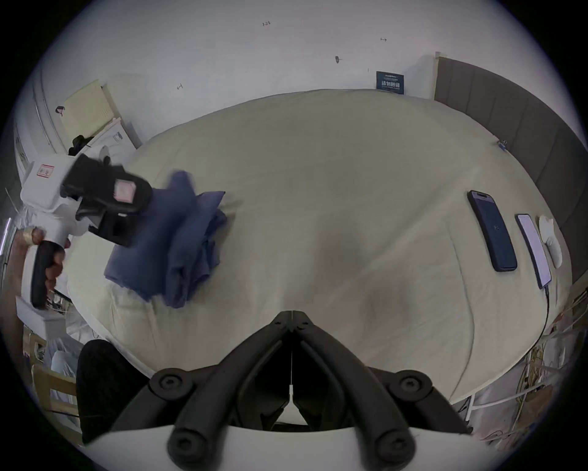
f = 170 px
How far would I have to move to get from the spot at x=249, y=115 to the spot at x=244, y=218 in a straight line, in inches? Reply in plain English.
It's about 20.4 in.

Let me know the depth of the spot at x=382, y=270. (Unit: inches) Reply in plain English.
Its depth is about 6.5 in.

Quick sanity check: the spot at x=249, y=115 more than 49 in out from the camera? (yes/no)
no

Of the spot at x=239, y=372 and the spot at x=193, y=136, is the latter farther from the camera? (yes/no)
yes

How far off is the spot at x=342, y=129 from the spot at x=382, y=270, in inches? Reply in plain English.
That's roughly 13.1 in.

